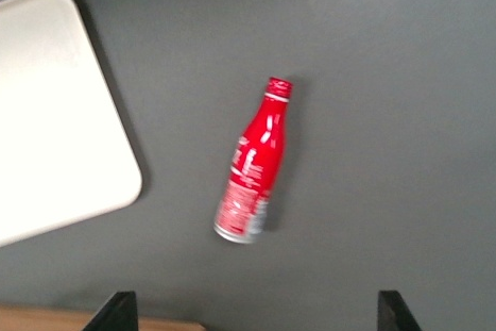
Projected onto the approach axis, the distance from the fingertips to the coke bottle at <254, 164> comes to 11.0 in.
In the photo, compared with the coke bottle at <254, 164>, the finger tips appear lower.
